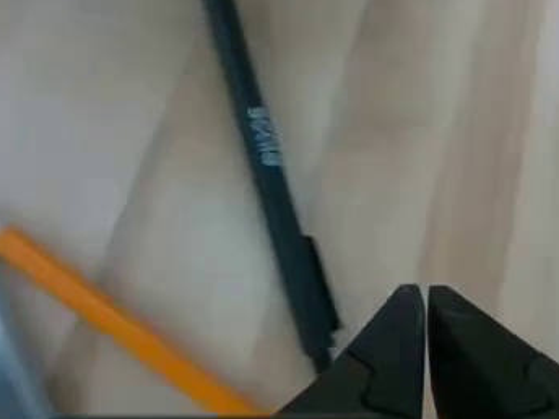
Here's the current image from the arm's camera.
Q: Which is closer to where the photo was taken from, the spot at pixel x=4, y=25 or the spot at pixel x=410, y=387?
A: spot at pixel x=410, y=387
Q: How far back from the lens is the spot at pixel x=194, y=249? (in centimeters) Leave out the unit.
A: 16.2
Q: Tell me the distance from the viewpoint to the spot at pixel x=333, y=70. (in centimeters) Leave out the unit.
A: 18.6
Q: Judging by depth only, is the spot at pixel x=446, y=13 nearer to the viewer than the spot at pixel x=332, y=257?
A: no
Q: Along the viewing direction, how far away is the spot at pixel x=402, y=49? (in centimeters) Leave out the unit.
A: 19.5
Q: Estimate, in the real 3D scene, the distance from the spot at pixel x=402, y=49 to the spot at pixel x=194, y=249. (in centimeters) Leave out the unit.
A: 10.7
